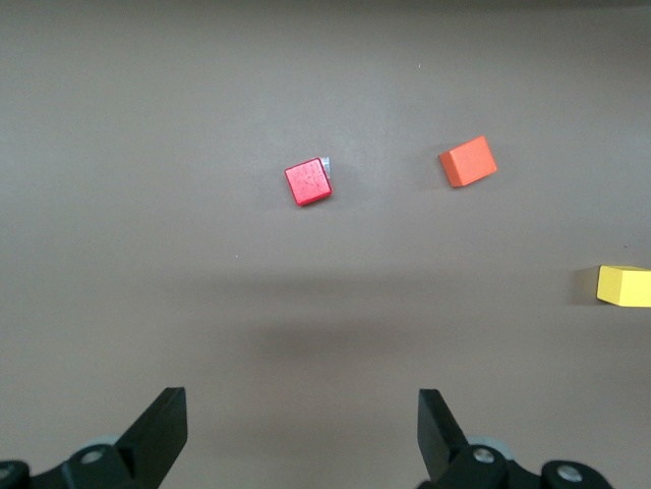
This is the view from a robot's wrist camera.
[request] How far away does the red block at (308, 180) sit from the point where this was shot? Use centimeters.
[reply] Estimated at 50.9 cm.
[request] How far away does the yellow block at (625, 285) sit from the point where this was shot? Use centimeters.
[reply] Estimated at 52.6 cm.
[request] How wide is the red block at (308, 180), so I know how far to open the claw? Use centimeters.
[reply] 4.7 cm or so.
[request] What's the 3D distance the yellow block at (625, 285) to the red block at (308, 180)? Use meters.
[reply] About 0.447 m.
